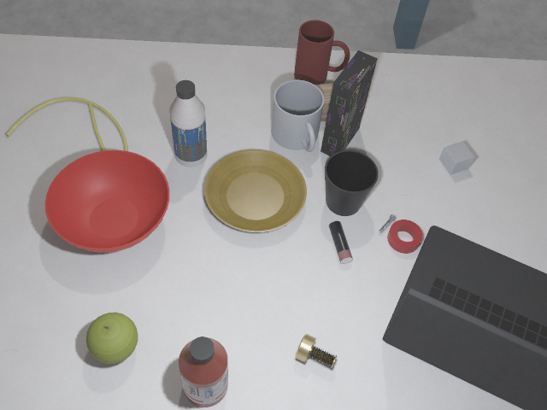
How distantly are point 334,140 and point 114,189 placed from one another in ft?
1.267

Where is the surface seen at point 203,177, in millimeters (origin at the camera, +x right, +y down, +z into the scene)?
(-122, -48, 1075)

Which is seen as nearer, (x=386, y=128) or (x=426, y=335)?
(x=426, y=335)

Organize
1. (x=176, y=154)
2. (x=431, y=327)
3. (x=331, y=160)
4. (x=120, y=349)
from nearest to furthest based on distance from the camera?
(x=431, y=327) → (x=120, y=349) → (x=331, y=160) → (x=176, y=154)

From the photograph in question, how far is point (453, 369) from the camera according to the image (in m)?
0.875

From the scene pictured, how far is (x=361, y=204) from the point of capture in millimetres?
1031

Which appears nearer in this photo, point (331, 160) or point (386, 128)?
point (331, 160)

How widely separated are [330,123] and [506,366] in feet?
1.587

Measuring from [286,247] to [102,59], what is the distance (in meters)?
0.555

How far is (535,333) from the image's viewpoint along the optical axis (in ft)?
3.050

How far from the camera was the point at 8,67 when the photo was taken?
1197mm

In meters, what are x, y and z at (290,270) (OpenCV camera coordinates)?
(0.027, 0.104, 0.981)

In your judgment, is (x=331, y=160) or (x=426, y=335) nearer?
(x=426, y=335)

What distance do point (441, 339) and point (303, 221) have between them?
1.060 ft

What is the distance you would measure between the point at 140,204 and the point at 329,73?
475mm

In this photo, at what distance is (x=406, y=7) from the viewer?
2.336m

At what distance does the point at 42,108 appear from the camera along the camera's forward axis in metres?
1.144

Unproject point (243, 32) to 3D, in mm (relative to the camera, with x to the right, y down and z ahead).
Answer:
(-122, -697, 2483)

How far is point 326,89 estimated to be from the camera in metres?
1.145

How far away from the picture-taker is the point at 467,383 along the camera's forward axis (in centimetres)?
89.3

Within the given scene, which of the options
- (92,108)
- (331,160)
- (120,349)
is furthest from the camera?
(92,108)

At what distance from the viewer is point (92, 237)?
988 millimetres

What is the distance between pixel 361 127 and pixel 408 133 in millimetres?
89
